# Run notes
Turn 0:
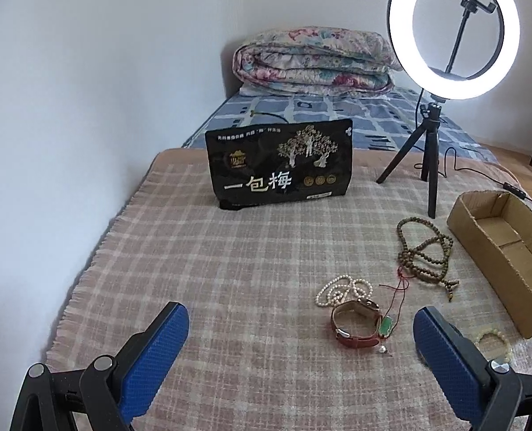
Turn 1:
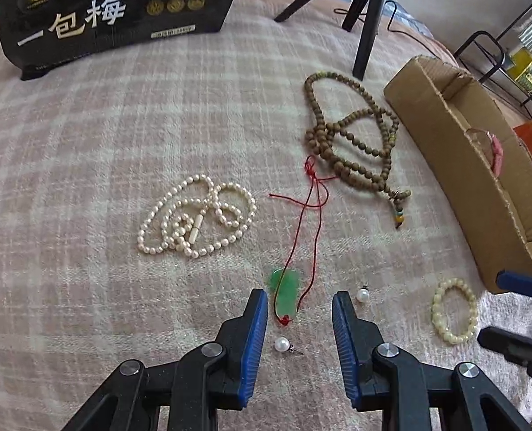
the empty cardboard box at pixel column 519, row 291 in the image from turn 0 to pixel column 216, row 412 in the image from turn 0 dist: 387 mm
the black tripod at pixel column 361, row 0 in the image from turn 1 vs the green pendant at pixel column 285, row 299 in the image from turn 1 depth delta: 112 mm
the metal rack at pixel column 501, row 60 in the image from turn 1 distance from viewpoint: 1013 mm
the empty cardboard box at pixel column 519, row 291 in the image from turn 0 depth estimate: 225 mm
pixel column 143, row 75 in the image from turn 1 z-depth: 197 mm
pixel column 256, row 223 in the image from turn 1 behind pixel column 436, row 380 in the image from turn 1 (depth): 112 mm
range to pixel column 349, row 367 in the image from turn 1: 72 mm
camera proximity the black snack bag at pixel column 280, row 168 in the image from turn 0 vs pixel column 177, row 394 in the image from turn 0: Pixel column 177, row 394 in the image from turn 0
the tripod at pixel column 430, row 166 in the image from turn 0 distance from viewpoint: 415 mm
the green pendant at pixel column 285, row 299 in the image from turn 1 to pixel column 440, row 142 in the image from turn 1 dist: 200 mm
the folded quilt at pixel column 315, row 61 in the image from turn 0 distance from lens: 1028 mm
